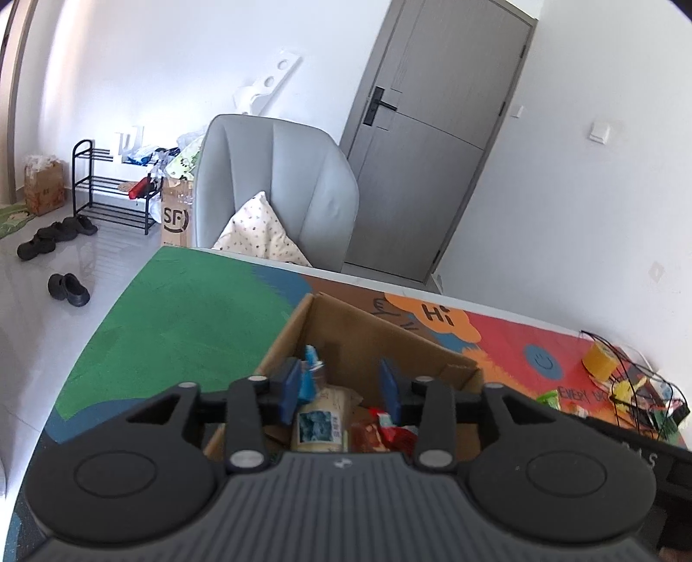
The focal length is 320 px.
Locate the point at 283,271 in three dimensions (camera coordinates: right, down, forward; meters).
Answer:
(-0.083, -0.024, 0.460)

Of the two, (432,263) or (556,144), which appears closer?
(556,144)

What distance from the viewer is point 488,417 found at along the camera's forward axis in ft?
0.262

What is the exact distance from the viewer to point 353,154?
1720 mm

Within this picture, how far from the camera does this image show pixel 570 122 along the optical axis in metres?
1.044

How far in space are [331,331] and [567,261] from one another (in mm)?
1200

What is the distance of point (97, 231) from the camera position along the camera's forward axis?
1.557 metres

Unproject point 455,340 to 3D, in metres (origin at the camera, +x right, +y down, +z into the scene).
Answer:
(0.168, 0.076, 0.449)

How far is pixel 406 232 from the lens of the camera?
201.7cm

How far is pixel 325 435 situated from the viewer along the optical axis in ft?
0.708

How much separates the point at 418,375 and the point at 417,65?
1.794 m

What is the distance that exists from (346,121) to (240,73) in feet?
2.150

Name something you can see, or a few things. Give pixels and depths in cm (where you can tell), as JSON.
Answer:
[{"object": "open cardboard box", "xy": [368, 342], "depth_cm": 25.5}, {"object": "cream packet", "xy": [320, 424], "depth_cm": 22.4}, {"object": "blue snack packet", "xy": [307, 387]}, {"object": "grey chair", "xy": [277, 182], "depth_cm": 80.4}, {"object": "red packet", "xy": [385, 428]}, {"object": "yellow tape roll", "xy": [599, 357], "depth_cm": 48.0}]

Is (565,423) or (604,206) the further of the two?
(604,206)

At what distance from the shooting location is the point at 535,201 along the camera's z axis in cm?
128.1

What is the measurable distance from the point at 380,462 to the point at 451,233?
6.939 feet

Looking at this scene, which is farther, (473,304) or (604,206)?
(604,206)

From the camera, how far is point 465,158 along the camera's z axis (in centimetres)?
175.1
